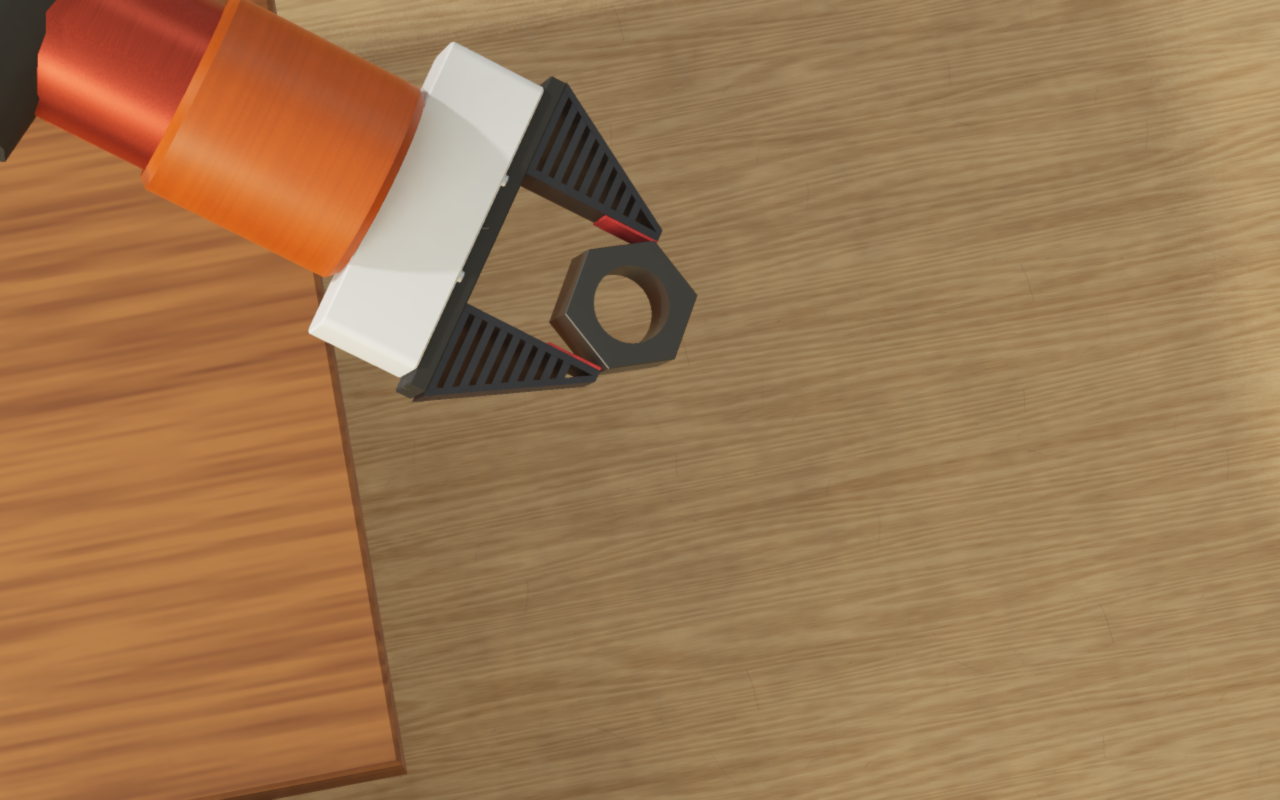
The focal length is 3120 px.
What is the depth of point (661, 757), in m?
1.905
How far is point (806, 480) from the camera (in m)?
1.949
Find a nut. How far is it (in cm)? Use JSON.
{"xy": [660, 293], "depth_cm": 99.7}
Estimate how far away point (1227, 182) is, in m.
1.998
